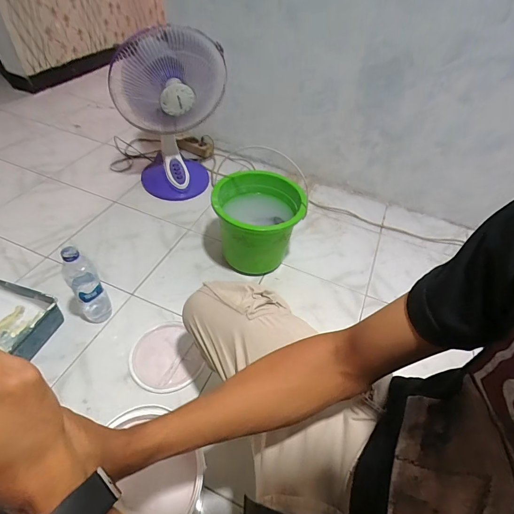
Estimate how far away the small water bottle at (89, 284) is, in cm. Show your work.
Edge pixels: (66, 246), (103, 322)
Actual span ≈ 19.3 cm
Span in pixels = √((103 − 66)² + (322 − 246)²) = 85 px
Focal length ≈ 320 px
Depth = focal length × actual span ÷ span in pixels = 320 × 19.3 ÷ 85 = 72.7 cm
